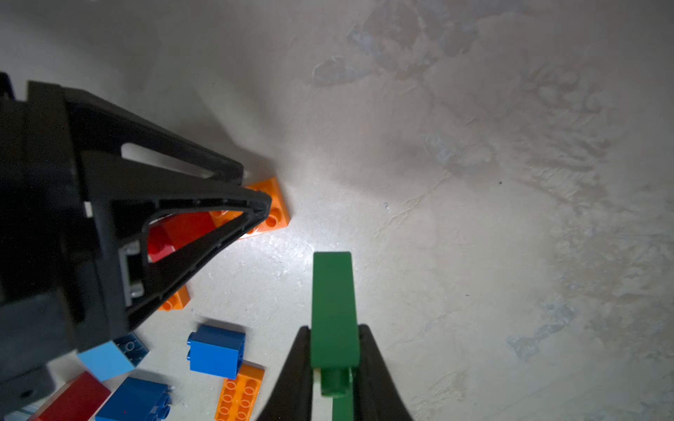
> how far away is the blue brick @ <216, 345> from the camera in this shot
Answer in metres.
0.188 m.
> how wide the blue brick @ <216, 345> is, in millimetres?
42 mm.
